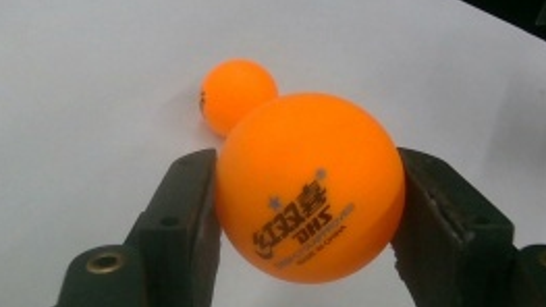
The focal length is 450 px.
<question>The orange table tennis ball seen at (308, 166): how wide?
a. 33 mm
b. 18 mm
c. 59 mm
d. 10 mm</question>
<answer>a</answer>
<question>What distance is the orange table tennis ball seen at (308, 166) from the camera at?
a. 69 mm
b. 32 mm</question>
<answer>a</answer>
